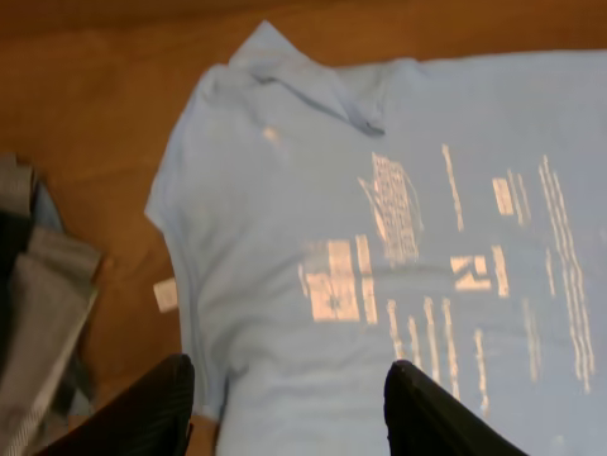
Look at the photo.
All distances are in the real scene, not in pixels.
> Checking: how far is the spot at pixel column 119, row 119 from the spot at pixel column 398, row 283?
35.2 cm
> Please give distance of the spot at pixel column 208, row 69 from the spot at pixel column 232, row 27.
5.9 cm
> depth from camera for the spot at pixel column 232, row 27
46.9 cm
> Range to the spot at pixel column 606, row 362?
48.0 cm
> What's the distance from my viewpoint to the spot at pixel column 208, row 69?
45.8 cm
> What distance is the spot at pixel column 551, row 253 from the camera at?
48.9 cm
> Where along the depth axis is the spot at pixel column 398, row 283, counting from the camera?
45.7 cm
